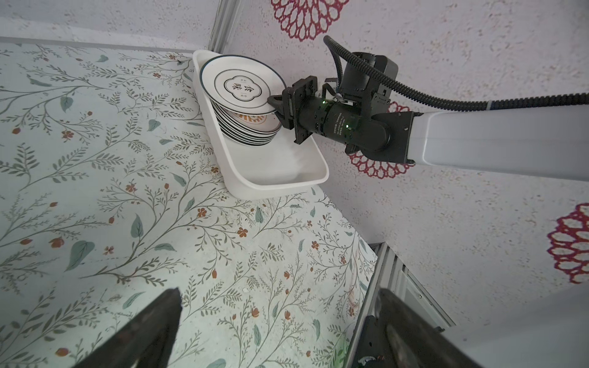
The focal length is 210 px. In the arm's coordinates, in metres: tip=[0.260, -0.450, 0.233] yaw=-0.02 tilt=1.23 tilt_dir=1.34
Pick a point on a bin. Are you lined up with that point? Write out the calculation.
Bin: pixel (277, 178)
Where the gripper would land if it went straight down: (184, 341)
Offset right in the image ≈ 0.115 m
Offset up in the image ≈ 0.282 m
Image right, in the arm's axes = (cos(yaw), sin(yaw)) = (cos(-0.02), sin(-0.02)) = (1.000, -0.020)
Image up, in the arm's axes = (-sin(yaw), cos(yaw)) = (0.020, 1.000)
Move = offset right × image right + offset up × image up = 0.115 × (1.000, -0.020) + 0.282 × (0.020, 1.000) = (0.121, 0.280) m
Goal = tip + move = (0.260, -0.450) + (0.121, 0.280) = (0.381, -0.170) m
Distance to move = √(0.121² + 0.280²) = 0.305 m
Lined up (within 0.02 m)? 0.305 ≥ 0.02, so no
